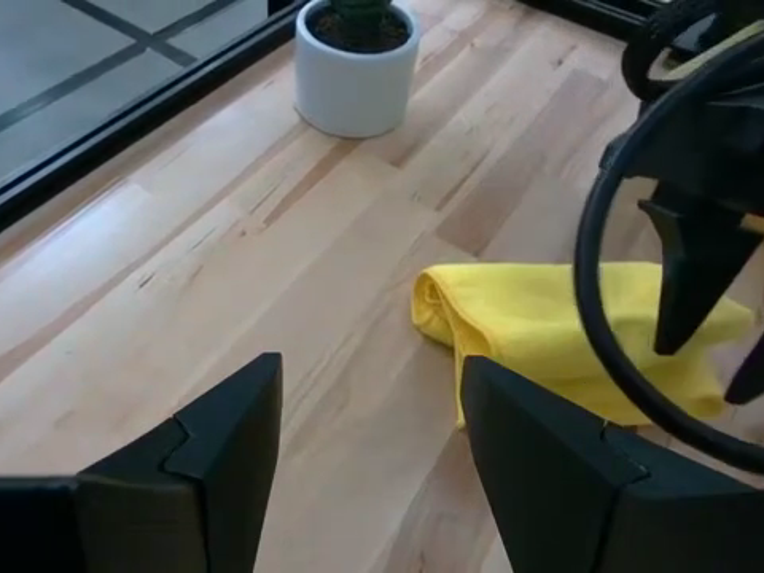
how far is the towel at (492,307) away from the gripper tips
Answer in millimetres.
196 millimetres.
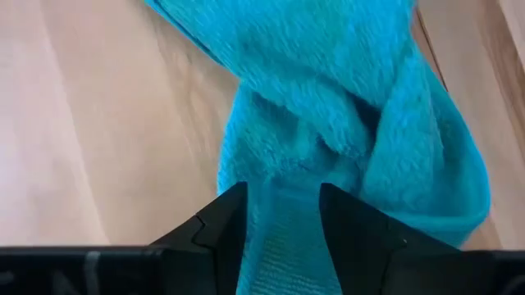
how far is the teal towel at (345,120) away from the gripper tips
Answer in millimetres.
38 millimetres.
